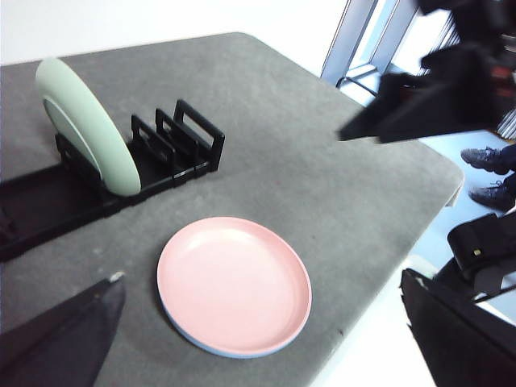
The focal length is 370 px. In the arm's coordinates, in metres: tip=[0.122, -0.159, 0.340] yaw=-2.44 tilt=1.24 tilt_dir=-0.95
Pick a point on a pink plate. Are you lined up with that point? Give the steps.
Pink plate: at (235, 290)
Where the gripper would land if lowered vertically: below the picture
Error right in the picture ≈ 0.031 m
Error up in the picture ≈ 0.216 m
Picture right, in the arm's axes = (cos(yaw), sin(yaw)) = (cos(-2.44), sin(-2.44)) = (-0.764, -0.645)
Picture up, in the arm's axes = (-sin(yaw), cos(yaw)) = (0.645, -0.764)
Move = error right × picture right + error up × picture up = 0.031 × (-0.764, -0.645) + 0.216 × (0.645, -0.764) = (0.116, -0.185) m
Target = tip + move = (0.122, -0.159) + (0.116, -0.185) = (0.238, -0.344) m
Distance to move = √(0.116² + (-0.185)²) = 0.218 m
Lined up (within 0.02 m)? 0.218 ≥ 0.02, so no
